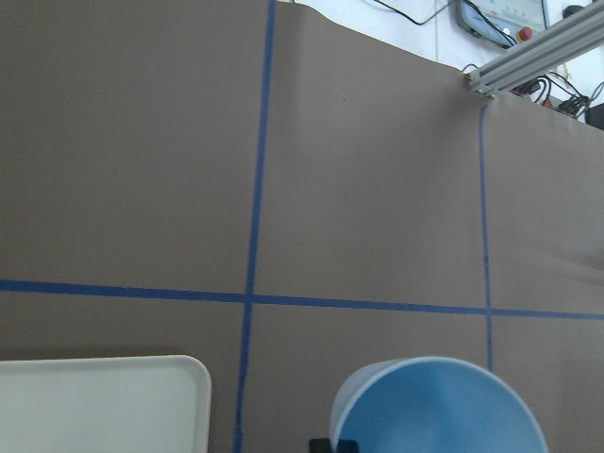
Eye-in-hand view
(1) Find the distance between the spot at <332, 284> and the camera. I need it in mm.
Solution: The camera is 559 millimeters from the spot at <332, 284>.
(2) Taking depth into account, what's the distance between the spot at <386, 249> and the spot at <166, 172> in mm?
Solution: Just about 309 millimeters.
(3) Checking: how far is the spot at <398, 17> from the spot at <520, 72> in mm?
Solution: 273 millimeters or so.
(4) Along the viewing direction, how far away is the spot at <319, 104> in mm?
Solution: That's 594 millimeters.
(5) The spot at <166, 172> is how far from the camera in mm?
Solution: Its depth is about 481 millimeters.
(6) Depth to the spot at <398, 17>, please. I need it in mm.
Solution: 841 millimeters from the camera.
